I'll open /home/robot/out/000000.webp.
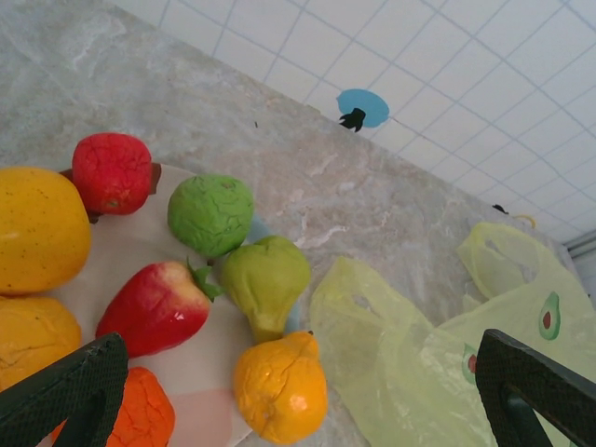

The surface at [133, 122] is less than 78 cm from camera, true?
Yep
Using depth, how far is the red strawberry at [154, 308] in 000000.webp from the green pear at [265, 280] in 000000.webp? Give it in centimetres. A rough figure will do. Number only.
8
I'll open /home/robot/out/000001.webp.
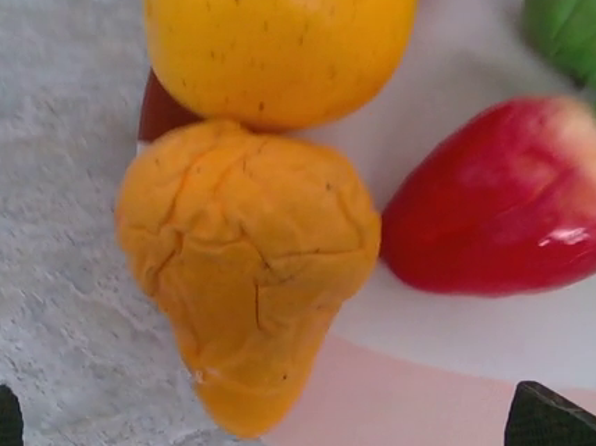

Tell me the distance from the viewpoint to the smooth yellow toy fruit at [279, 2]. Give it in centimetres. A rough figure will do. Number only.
12
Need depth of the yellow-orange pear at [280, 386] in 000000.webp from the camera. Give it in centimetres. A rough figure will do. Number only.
24
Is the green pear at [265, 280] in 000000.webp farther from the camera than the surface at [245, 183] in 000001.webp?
Yep
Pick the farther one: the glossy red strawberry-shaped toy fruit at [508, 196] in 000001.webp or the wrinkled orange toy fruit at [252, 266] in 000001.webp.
glossy red strawberry-shaped toy fruit
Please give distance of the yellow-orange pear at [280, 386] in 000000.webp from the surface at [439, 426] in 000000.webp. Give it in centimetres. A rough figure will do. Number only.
22
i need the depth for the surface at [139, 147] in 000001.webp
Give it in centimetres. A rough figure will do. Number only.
18
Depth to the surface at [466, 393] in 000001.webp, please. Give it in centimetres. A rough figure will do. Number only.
19
